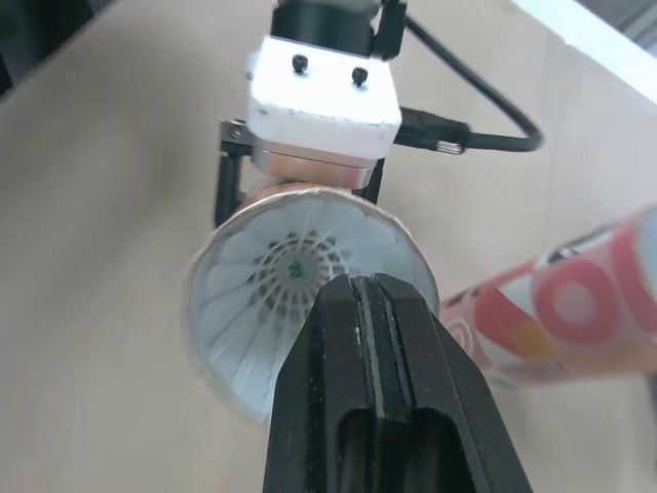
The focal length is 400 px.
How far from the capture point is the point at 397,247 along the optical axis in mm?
117

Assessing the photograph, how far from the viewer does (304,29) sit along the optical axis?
162 mm

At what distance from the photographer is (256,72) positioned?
12.8 centimetres

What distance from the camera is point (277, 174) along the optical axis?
0.457 ft

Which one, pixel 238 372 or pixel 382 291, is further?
pixel 238 372

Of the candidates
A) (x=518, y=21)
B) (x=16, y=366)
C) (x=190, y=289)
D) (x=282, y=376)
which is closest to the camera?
(x=282, y=376)

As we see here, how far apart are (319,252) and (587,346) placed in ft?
0.411

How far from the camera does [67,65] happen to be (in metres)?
0.256

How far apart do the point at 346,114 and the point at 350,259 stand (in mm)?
45

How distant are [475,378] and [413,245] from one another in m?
0.056

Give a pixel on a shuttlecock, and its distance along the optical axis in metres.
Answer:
[293, 269], 0.134 metres

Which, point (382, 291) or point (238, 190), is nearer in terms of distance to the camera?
point (382, 291)

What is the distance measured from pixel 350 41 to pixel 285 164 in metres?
0.069

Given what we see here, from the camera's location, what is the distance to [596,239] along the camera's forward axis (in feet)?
0.537

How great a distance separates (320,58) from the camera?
13.7cm

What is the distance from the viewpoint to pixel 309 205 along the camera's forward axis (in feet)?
0.375

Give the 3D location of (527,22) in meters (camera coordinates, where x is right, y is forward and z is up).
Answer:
(0.237, 0.479, 0.271)

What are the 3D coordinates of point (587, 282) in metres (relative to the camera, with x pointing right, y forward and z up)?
(0.104, 0.161, -0.014)
